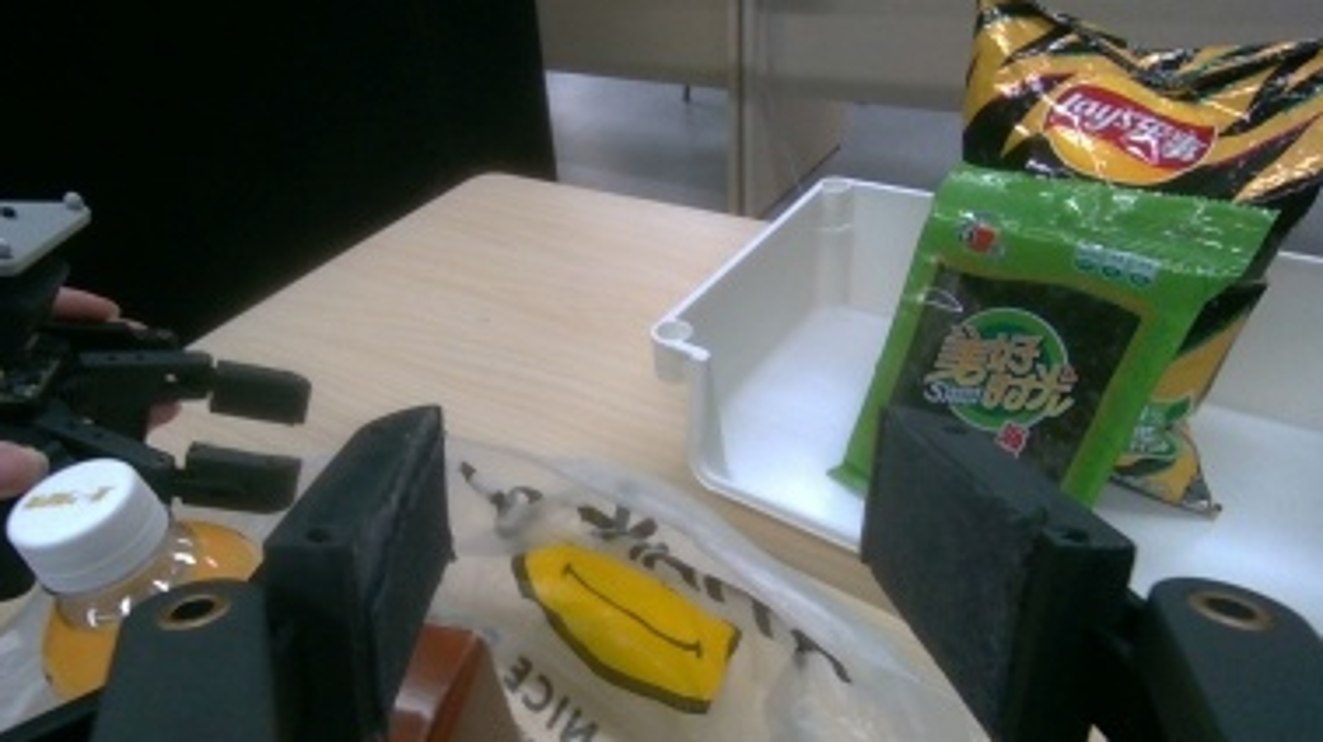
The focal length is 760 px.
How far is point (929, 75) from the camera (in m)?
1.465
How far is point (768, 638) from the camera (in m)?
0.191
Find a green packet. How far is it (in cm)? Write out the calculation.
Location: (1069, 271)
Edges: (903, 291), (1152, 384)
Apparent span = √((1152 - 903)² + (384 - 291)²) = 266 px
Real span ≈ 10.0 cm
Distance from the camera = focal length · real span / apparent span = 760 · 10.0 / 266 = 28.6 cm
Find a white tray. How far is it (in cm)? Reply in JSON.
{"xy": [771, 337], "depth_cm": 44.7}
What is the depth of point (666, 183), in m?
2.143
